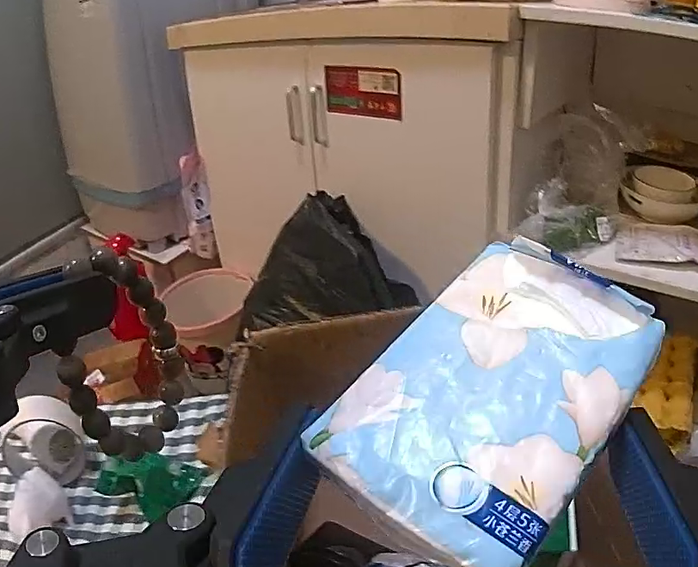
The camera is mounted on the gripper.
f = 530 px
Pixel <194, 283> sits 48.6 inches from the camera.
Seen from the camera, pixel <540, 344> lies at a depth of 4.2 inches.
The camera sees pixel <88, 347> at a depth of 57.7 inches.
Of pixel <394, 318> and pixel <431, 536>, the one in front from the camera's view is pixel <431, 536>.
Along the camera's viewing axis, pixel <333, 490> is 16.4 inches out.
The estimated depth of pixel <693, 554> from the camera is 2.4 inches.
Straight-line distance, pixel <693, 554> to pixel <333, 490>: 15.2 inches.
